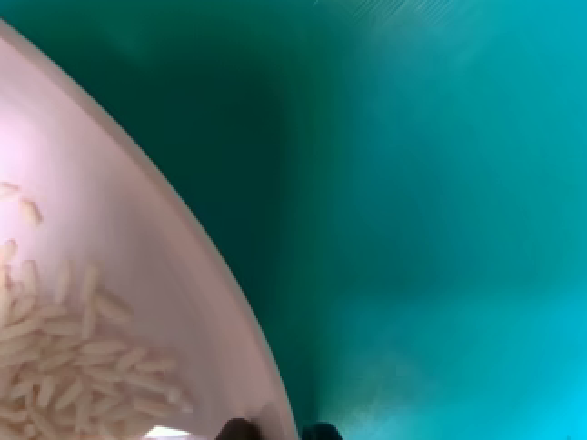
Point <264, 386> lies at roughly 8 centimeters from the camera.
The straight-line distance between point <546, 108> and point <264, 386> is 6 centimeters.
The distance between the camera and point <455, 435> comes out to 11 centimeters.
The vector from point <33, 279> to point <169, 128> has a length of 3 centimeters.
